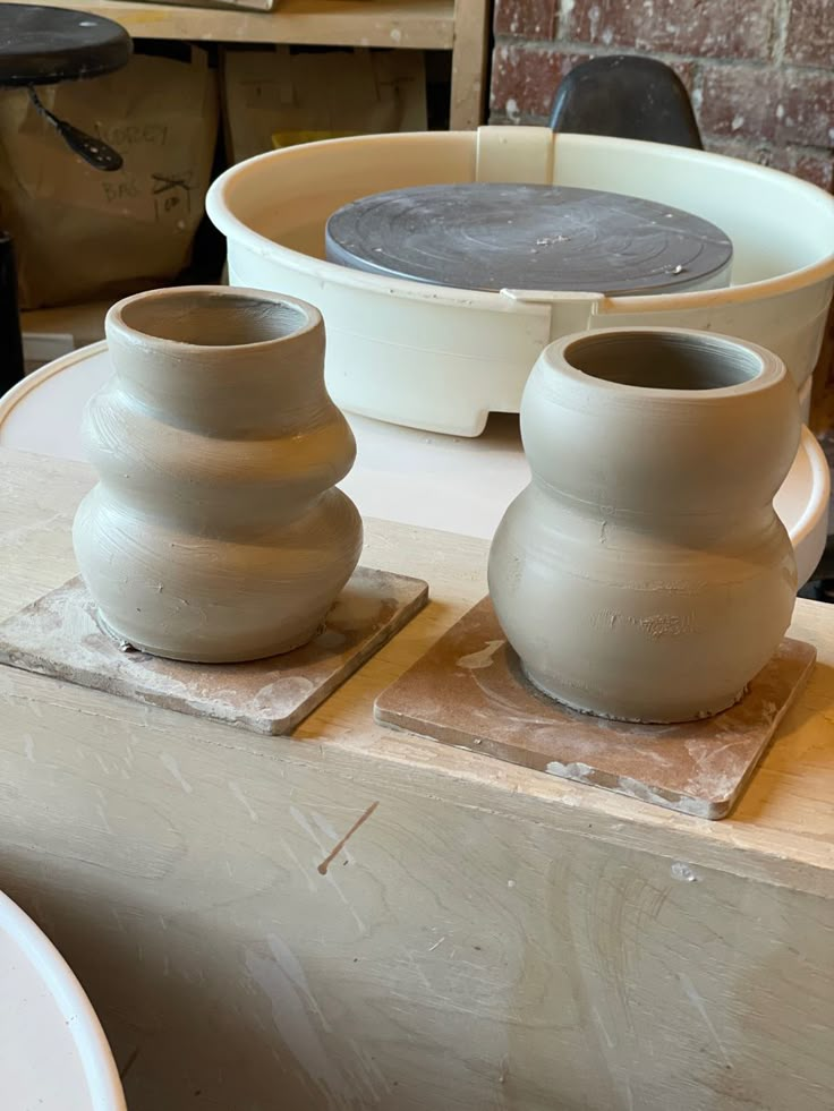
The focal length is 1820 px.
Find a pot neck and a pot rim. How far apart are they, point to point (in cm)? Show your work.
Pot neck: at (223, 381), depth ≈ 70.5 cm
Pot rim: at (664, 393), depth ≈ 67.1 cm
Gap in the image plane ≈ 16.6 cm
Depth gap = 70.5 - 67.1 = 3.4 cm
Distance = sqrt(gap in the image plane^2 + depth gap^2) = sqrt(16.6^2 + 3.4^2) = 16.9 cm
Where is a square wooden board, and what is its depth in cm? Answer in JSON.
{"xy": [589, 744], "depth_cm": 72.1}
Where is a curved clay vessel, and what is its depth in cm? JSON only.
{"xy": [649, 522], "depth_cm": 68.8}
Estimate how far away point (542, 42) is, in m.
1.813
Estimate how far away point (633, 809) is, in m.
0.698
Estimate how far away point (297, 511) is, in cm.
74.6
